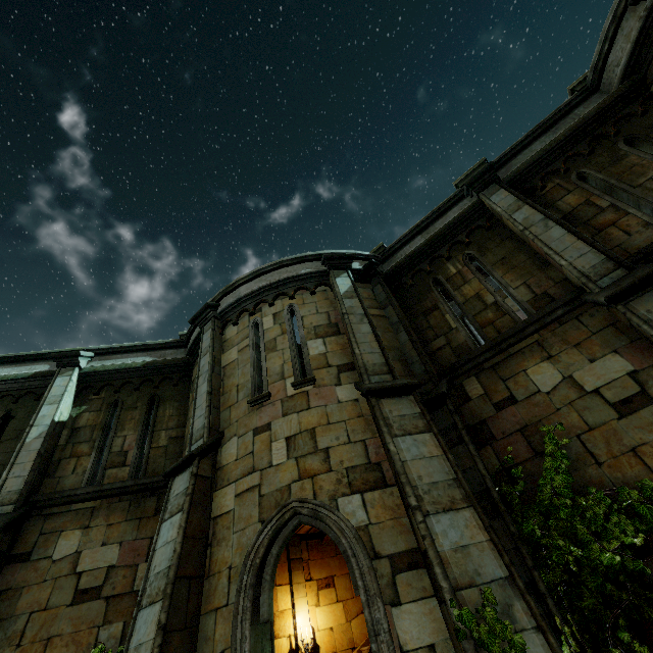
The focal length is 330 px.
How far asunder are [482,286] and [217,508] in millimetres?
7058

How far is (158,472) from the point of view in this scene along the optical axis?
794 cm

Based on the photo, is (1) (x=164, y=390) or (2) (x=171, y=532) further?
(1) (x=164, y=390)

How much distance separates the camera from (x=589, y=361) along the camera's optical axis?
5336 mm

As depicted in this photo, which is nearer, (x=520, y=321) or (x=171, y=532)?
(x=171, y=532)

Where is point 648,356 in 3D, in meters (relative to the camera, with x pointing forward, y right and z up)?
(4.86, 4.79, -0.45)

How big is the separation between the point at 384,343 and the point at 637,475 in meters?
4.54

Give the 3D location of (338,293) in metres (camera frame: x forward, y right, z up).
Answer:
(8.19, 0.29, 0.83)

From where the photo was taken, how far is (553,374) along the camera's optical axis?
5590 mm

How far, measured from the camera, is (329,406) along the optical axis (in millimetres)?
6309

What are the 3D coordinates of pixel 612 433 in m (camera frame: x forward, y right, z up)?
(4.68, 4.10, -1.53)

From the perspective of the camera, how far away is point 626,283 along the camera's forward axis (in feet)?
16.1

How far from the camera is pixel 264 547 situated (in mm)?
4840

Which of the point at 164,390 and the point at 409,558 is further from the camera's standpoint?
the point at 164,390

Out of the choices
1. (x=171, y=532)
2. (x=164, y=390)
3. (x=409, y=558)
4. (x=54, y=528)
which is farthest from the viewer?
(x=164, y=390)

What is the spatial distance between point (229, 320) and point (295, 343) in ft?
8.16

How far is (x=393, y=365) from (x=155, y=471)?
630 centimetres

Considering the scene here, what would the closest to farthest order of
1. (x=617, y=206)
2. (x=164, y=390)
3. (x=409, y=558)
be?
(x=409, y=558) → (x=617, y=206) → (x=164, y=390)

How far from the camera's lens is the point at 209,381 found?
766 centimetres

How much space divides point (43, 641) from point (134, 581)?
4.67ft

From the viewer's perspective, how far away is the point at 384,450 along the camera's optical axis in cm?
554

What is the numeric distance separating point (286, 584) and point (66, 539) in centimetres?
729

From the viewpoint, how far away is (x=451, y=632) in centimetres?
370
